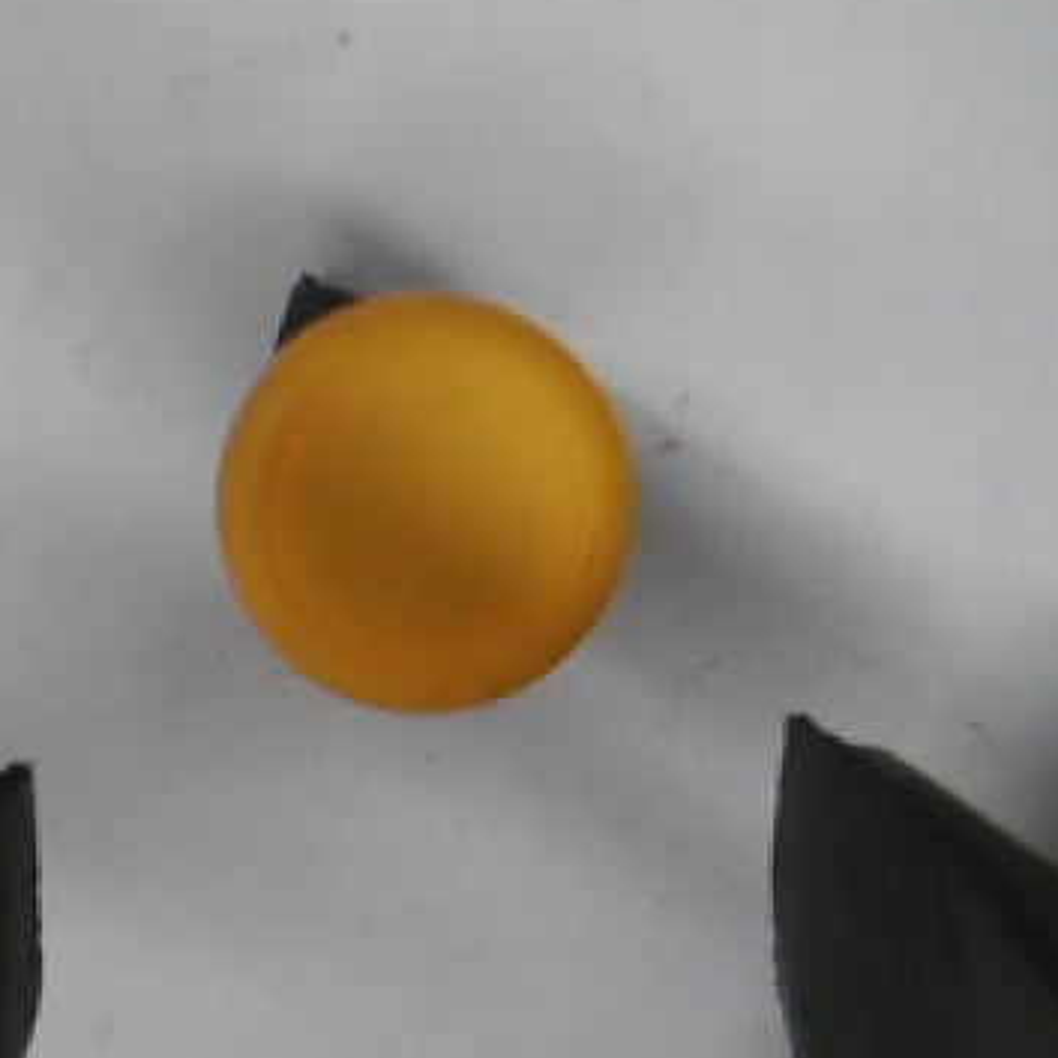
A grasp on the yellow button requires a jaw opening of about 4 centimetres.
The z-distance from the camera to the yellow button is 13 centimetres.
